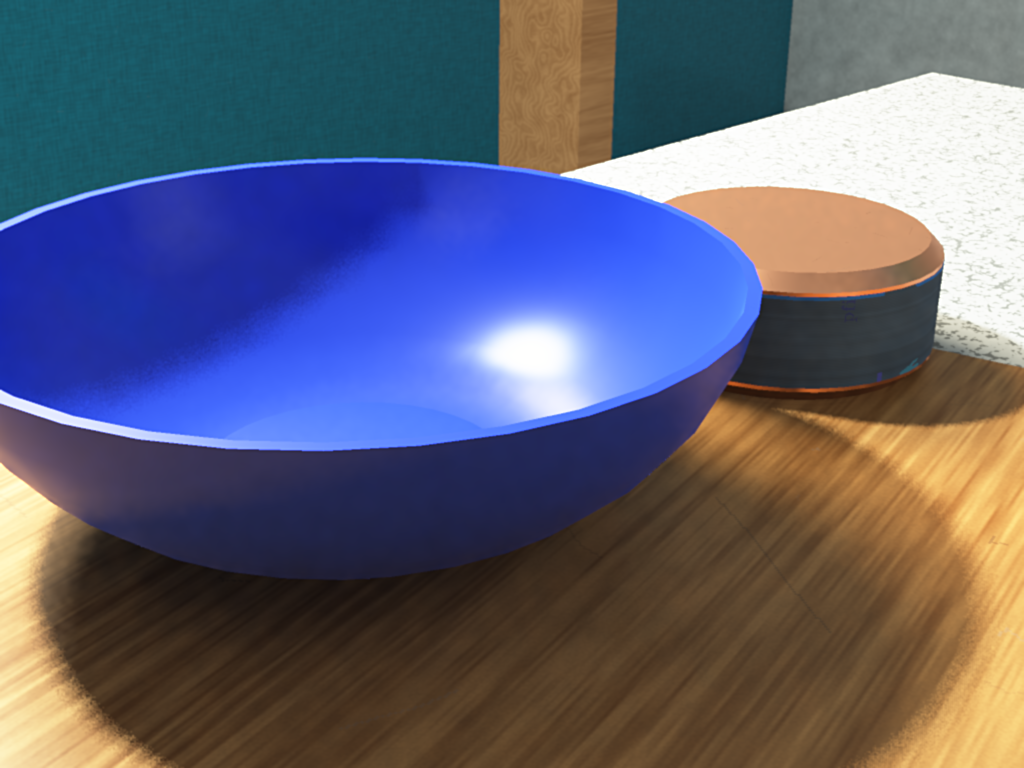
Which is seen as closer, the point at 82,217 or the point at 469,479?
the point at 469,479

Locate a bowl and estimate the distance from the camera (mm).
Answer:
(358, 355), 384 mm

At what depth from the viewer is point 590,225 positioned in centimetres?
37.7

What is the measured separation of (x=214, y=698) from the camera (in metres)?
0.263

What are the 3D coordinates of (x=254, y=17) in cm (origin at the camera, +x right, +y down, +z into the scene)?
(-52.4, -74.5, 299.6)

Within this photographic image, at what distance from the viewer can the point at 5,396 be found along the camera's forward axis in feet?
0.835

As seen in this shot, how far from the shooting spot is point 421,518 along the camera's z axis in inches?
9.87

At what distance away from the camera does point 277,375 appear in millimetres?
376

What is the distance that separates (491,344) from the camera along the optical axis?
38.1 cm

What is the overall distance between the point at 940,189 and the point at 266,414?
1.028ft

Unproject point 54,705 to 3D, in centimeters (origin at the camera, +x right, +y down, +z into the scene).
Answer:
(-8.1, 5.7, 26.0)

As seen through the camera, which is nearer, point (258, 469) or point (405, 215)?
point (258, 469)

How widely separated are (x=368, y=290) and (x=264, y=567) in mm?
140

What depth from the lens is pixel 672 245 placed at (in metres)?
0.355

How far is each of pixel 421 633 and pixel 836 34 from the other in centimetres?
416.4

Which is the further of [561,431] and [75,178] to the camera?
[75,178]

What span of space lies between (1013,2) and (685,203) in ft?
12.198

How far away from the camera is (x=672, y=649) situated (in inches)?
10.96
